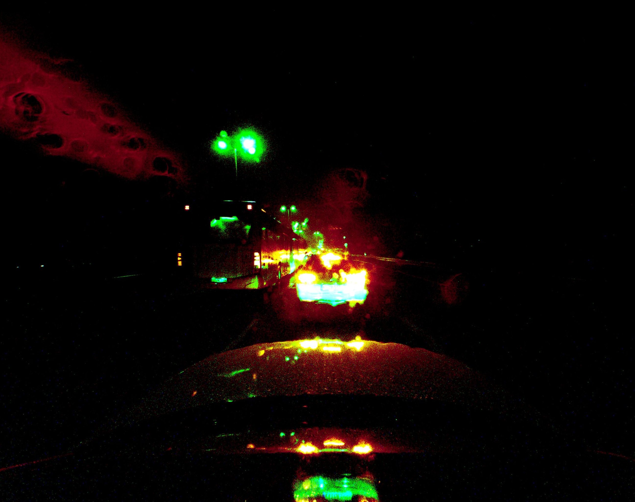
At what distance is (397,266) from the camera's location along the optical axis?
771 inches

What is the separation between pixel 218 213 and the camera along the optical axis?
704 centimetres

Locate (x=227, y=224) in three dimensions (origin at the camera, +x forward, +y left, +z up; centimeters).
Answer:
(706, 280, 73)

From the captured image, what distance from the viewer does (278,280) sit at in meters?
10.1

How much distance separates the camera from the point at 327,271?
18.3ft

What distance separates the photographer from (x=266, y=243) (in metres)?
7.70

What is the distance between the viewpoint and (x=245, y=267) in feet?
23.3

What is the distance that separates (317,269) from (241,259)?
269 cm

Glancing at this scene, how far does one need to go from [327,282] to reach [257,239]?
9.14 feet

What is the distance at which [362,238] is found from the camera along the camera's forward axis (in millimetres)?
62086

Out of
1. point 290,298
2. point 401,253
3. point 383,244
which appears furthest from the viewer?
point 383,244

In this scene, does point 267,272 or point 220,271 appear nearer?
point 220,271

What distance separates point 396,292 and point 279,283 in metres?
4.80

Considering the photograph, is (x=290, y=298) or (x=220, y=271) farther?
(x=290, y=298)

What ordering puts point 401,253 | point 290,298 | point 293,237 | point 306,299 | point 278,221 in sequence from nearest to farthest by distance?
1. point 306,299
2. point 290,298
3. point 278,221
4. point 293,237
5. point 401,253

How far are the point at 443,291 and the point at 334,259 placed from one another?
4.98 meters

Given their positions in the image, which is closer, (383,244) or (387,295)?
(387,295)

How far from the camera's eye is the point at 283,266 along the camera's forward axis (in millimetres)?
11366

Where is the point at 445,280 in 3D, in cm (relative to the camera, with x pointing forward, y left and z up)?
(1087, -568, -141)

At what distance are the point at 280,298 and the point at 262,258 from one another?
1412 millimetres

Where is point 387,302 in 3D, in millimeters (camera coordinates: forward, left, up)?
(6831, -1896, -1508)

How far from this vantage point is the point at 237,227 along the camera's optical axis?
7.14 meters

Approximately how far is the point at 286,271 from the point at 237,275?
5161 mm
